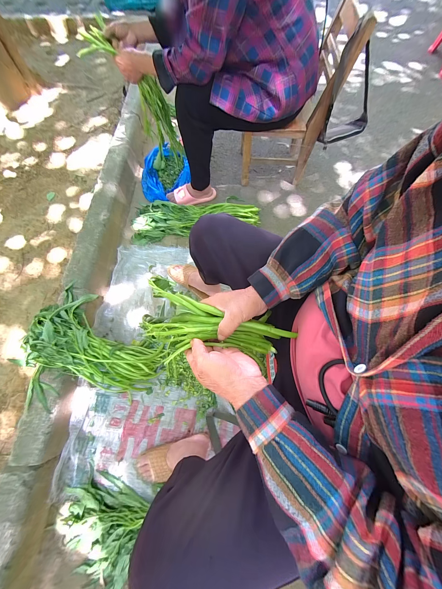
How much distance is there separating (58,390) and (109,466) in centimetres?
28.6

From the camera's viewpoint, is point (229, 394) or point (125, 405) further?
point (125, 405)

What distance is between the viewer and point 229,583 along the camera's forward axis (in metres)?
0.255

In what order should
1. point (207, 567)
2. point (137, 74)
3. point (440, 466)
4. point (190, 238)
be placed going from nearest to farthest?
point (440, 466)
point (207, 567)
point (190, 238)
point (137, 74)

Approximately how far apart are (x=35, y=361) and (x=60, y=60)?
2068 millimetres

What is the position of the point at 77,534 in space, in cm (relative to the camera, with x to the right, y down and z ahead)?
(-40.3, 67.3, 61.2)

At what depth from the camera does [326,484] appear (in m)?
0.202

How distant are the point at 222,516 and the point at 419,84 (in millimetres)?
2448

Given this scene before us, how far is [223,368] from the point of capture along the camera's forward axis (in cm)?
26.6

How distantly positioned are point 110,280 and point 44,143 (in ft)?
3.311

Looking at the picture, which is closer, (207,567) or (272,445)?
(272,445)

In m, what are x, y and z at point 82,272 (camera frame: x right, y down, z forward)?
(-0.500, -0.079, 0.787)

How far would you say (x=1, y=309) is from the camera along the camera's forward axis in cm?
83.7

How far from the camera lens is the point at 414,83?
1.472m

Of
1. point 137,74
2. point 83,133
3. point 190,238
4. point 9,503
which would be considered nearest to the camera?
point 190,238

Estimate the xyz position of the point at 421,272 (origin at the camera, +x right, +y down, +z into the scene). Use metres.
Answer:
(0.176, -0.019, 0.191)

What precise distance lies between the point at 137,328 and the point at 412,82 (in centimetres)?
235.2

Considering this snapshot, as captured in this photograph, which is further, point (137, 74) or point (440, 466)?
point (137, 74)

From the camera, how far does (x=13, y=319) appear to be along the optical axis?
2.718 ft

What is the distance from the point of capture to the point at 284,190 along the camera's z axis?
110.1 cm

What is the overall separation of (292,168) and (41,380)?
1.377 metres

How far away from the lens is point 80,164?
1.169 metres

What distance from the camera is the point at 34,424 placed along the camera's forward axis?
0.611 m
